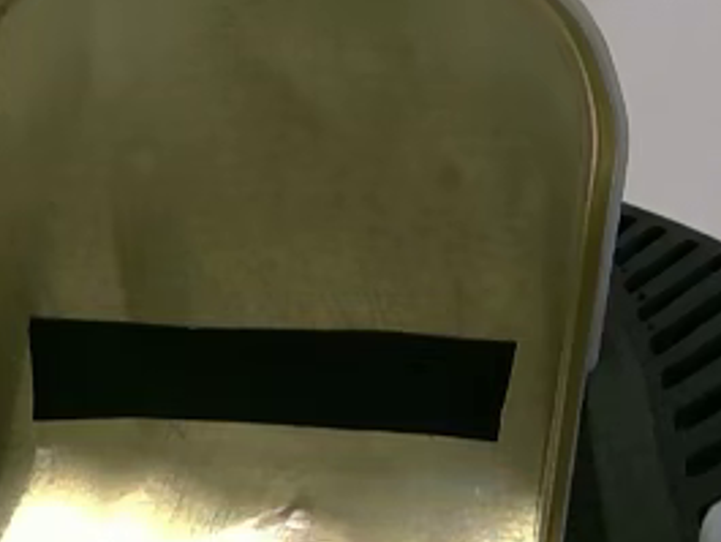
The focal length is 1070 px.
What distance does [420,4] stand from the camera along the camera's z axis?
86mm

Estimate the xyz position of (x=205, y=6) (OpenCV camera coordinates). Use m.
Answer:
(-0.013, -0.022, 0.086)

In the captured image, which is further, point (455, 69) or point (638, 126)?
point (638, 126)

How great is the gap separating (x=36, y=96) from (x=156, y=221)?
0.014 meters

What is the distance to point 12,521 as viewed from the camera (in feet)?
0.316

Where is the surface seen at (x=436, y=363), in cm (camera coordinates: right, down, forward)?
(0.7, 0.8, 9.5)

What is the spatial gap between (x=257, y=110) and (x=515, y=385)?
0.108 ft

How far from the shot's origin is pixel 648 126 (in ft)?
0.648

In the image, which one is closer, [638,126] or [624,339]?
[624,339]

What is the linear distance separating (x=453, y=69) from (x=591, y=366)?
28 millimetres

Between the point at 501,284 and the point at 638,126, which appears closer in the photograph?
the point at 501,284

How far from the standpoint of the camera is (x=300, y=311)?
93 millimetres

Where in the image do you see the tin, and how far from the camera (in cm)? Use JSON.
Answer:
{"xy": [276, 132], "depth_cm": 8.9}

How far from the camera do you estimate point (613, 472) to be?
81 mm

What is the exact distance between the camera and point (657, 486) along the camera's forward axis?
0.079m

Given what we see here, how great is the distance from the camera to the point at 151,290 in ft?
0.302

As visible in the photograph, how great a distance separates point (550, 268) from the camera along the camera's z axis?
9.3 centimetres

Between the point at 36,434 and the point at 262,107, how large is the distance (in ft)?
0.113
